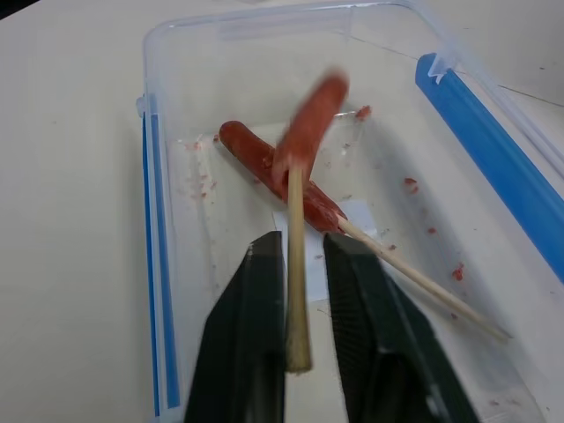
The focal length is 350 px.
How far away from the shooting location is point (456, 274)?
0.17 meters

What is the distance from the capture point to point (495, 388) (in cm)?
14.3

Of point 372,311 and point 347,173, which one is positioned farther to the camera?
point 347,173

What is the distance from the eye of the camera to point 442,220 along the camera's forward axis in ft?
0.61

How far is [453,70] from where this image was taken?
18.2cm

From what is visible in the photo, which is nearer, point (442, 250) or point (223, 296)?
point (223, 296)

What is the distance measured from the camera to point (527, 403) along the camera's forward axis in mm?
140

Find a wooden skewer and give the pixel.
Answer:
[298, 282]

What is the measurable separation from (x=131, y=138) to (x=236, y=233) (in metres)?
0.10

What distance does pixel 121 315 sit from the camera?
0.525 feet

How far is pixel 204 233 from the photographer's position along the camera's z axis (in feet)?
0.60

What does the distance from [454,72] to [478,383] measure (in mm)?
150

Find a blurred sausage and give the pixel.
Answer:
[313, 118]

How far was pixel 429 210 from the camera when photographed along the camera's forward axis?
19.1cm

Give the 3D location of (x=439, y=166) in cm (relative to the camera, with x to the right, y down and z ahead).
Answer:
(9.4, -2.7, 20.8)

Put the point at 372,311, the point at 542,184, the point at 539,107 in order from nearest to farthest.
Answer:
1. the point at 372,311
2. the point at 542,184
3. the point at 539,107

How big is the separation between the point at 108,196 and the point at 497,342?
0.21m

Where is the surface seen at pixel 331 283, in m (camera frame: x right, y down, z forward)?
(0.012, 0.017, 0.085)
